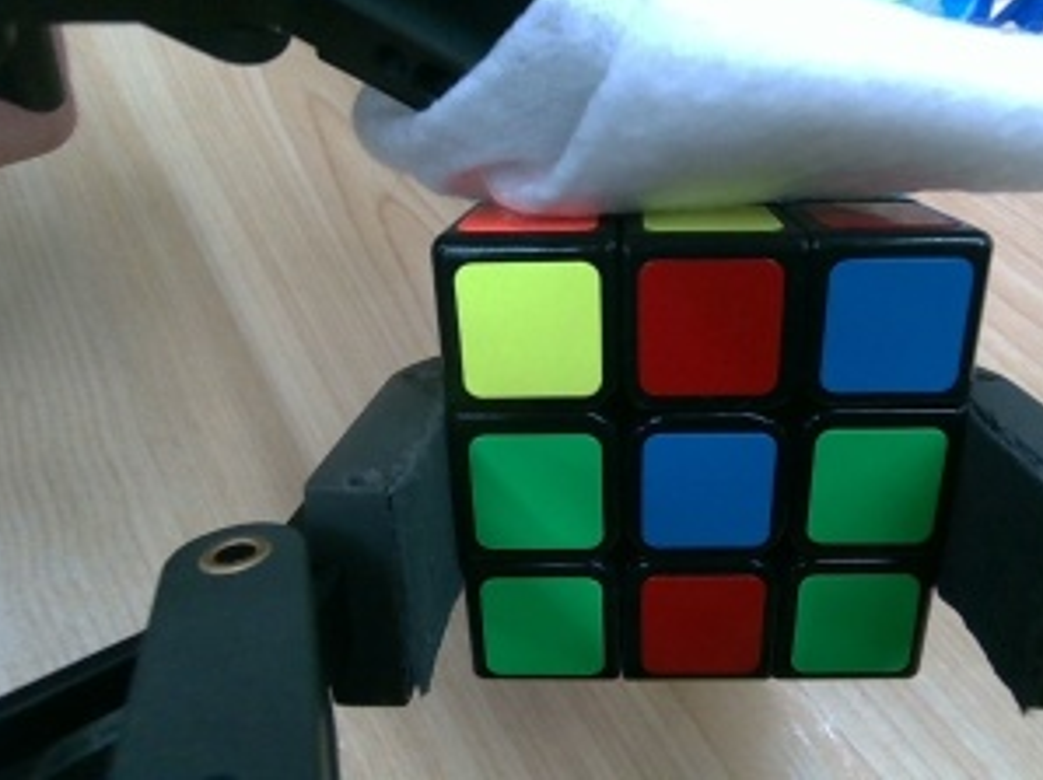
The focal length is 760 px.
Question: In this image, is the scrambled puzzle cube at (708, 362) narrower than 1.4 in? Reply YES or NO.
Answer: NO

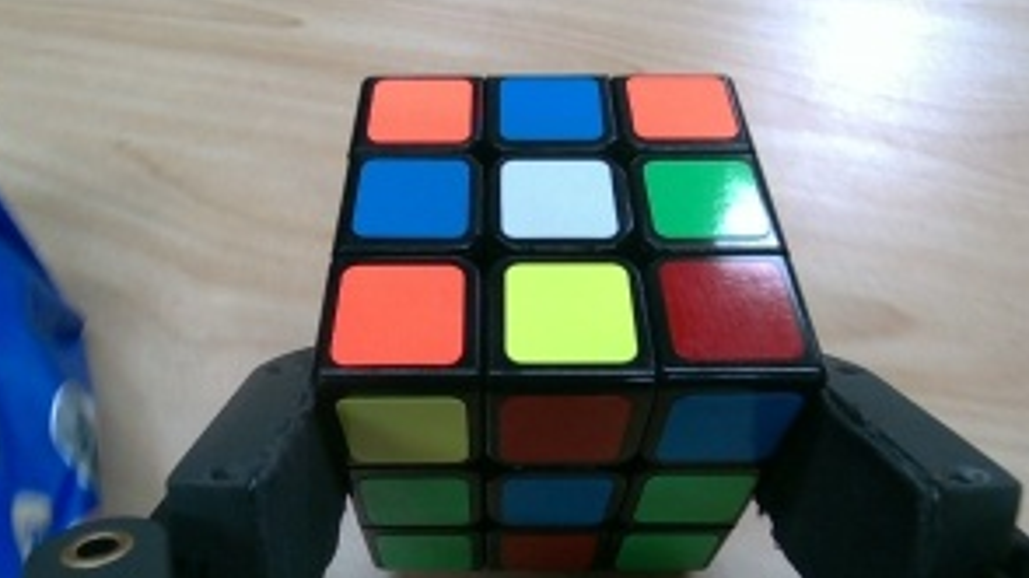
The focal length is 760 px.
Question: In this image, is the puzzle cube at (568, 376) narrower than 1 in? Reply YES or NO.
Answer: NO

